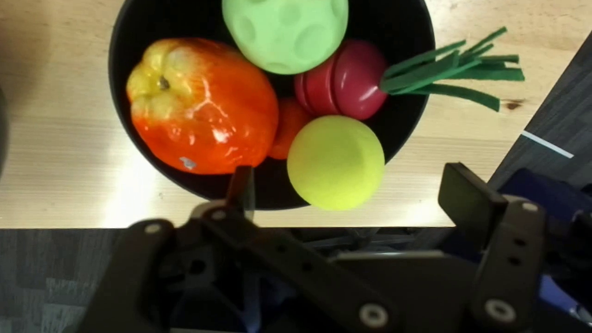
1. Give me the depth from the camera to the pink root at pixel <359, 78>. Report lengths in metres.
The pink root at pixel <359, 78> sits 0.194 metres from the camera.
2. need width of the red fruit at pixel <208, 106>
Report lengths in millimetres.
A gripper closing on the red fruit at pixel <208, 106> needs an opening of about 76 millimetres.
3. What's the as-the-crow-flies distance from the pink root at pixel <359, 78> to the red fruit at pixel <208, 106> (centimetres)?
distance from the pink root at pixel <359, 78> to the red fruit at pixel <208, 106> is roughly 8.7 centimetres
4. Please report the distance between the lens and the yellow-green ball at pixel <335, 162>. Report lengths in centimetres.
In camera coordinates, the yellow-green ball at pixel <335, 162> has a depth of 19.3 centimetres.
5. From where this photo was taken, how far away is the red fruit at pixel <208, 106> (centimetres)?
In this image, the depth of the red fruit at pixel <208, 106> is roughly 16.3 centimetres.
